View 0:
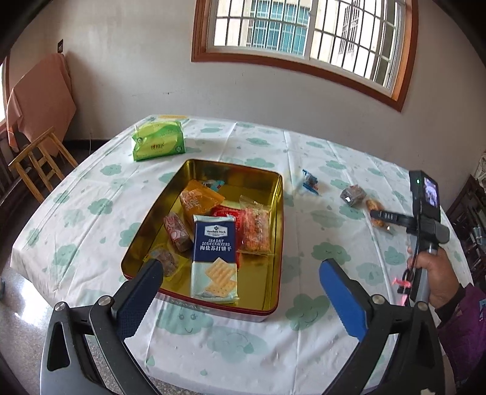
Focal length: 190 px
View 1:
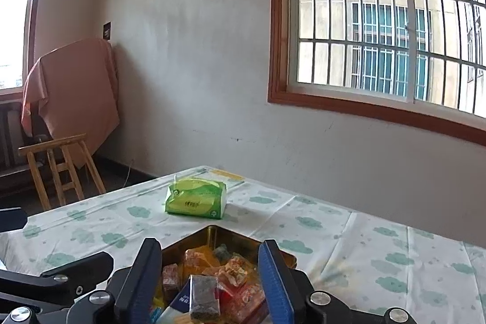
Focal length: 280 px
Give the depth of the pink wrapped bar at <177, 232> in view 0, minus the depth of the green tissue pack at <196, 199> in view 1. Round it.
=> -39 cm
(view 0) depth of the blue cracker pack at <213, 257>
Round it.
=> 22 cm
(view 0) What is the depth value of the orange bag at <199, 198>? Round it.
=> 28 cm
